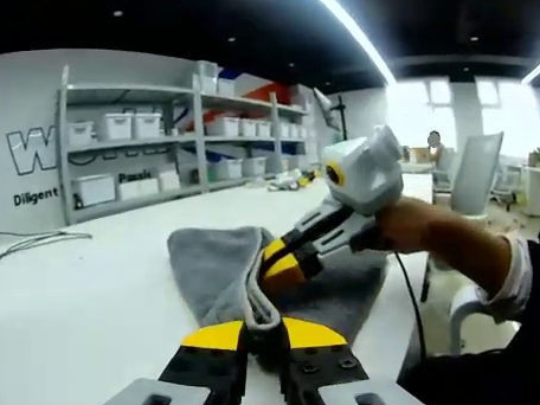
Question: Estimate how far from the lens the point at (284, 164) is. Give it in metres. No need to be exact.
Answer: Maybe 4.5 m.

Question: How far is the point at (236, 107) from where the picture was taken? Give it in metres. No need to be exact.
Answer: Depth: 3.8 m.

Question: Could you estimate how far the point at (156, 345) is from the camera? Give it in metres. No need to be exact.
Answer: I'd say 0.2 m.

